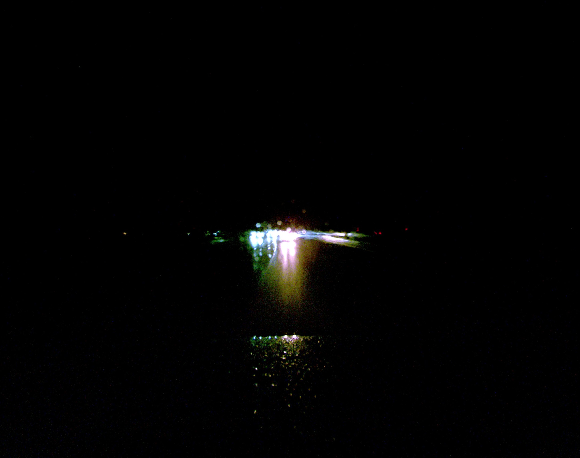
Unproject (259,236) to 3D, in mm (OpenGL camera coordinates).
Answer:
(-7455, -1176, -48101)

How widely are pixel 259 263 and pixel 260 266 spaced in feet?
3.13

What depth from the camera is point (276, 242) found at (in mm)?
27905

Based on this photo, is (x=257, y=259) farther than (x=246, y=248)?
No

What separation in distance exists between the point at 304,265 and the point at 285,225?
58.2 metres

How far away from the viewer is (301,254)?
13226 mm

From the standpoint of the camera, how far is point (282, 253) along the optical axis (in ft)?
47.5

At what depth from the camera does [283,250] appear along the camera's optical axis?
16652mm

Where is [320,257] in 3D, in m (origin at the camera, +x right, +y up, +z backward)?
(1.66, -1.51, -11.74)

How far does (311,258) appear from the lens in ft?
38.2

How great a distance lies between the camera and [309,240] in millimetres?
28204

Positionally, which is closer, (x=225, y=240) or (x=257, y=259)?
(x=257, y=259)

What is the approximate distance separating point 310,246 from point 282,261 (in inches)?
309

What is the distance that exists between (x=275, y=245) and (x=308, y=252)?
903cm

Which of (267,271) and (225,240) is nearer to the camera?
(267,271)

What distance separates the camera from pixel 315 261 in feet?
34.5

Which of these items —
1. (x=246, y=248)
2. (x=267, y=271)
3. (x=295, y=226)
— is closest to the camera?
(x=267, y=271)

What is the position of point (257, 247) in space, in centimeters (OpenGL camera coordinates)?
(-364, -168, -2185)

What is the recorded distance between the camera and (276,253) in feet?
48.2

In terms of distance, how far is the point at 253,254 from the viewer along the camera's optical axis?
587 inches

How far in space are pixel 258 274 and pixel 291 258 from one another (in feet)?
12.9

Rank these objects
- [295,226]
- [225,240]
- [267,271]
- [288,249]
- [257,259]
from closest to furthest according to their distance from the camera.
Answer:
[267,271] < [257,259] < [288,249] < [225,240] < [295,226]

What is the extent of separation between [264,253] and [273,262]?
181 inches
